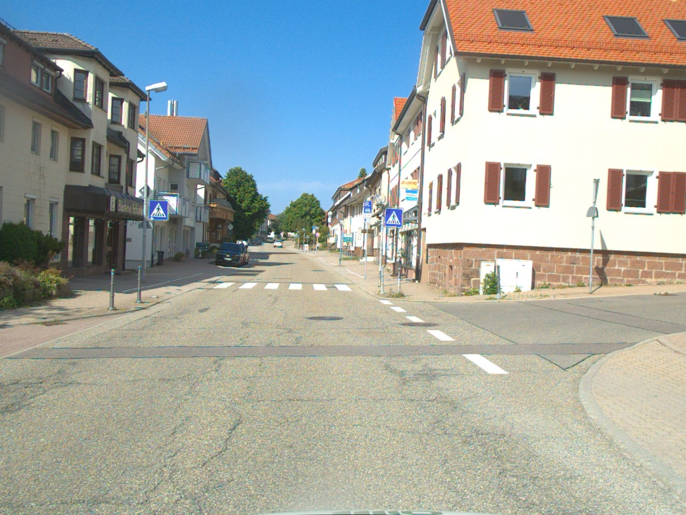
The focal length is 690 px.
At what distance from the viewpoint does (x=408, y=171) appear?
38744 millimetres

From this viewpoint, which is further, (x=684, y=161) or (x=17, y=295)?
(x=684, y=161)

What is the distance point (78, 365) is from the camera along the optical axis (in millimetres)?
8972

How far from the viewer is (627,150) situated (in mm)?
22464

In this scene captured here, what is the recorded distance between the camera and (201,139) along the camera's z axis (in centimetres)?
5039

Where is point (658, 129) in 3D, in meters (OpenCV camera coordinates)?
(10.30, -3.97, 22.48)

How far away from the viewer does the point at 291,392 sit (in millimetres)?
7324

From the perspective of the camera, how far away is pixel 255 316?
15747 mm

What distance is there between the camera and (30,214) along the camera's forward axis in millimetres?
25449

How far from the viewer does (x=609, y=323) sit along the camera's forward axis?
13.7 metres

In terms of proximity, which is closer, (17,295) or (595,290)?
(17,295)

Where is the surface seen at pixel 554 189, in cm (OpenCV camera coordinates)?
(687, -211, 2244)

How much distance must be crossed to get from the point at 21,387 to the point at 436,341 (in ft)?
20.9

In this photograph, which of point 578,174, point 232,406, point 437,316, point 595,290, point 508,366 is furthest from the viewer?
point 578,174

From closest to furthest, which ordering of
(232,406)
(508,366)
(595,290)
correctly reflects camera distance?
(232,406) < (508,366) < (595,290)

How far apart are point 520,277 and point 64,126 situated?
731 inches

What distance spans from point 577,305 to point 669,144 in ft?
27.6

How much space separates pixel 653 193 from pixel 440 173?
7822 millimetres

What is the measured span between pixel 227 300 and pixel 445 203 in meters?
9.49

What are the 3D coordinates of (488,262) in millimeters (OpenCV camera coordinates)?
(4684, 159, 22305)

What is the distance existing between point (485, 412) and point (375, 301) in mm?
14095

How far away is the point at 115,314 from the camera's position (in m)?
16.2

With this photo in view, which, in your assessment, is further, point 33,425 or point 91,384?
point 91,384
